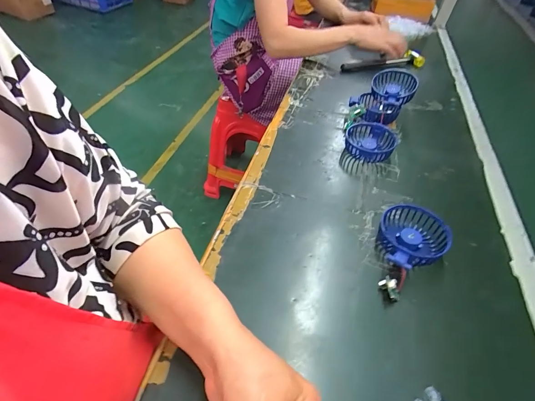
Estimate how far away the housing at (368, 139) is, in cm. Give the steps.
Opposite edges: (344, 142), (397, 142)
True span ≈ 9.7 cm
Apparent span = 397 - 344 = 53 px
Focal length ≈ 320 px
Depth = focal length × true span / apparent span = 320 × 9.7 / 53 = 58.6 cm
